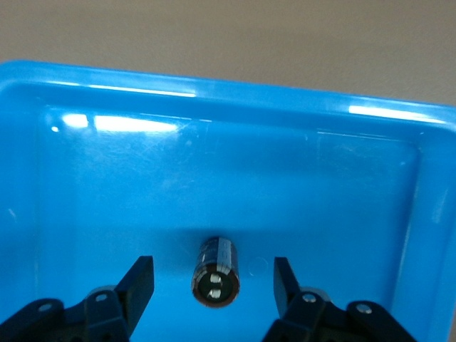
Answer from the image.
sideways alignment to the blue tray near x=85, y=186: 10 centimetres to the left
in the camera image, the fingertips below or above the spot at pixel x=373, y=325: above
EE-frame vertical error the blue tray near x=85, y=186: 5 centimetres up
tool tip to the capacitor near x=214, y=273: 1 centimetre
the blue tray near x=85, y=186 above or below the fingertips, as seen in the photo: above
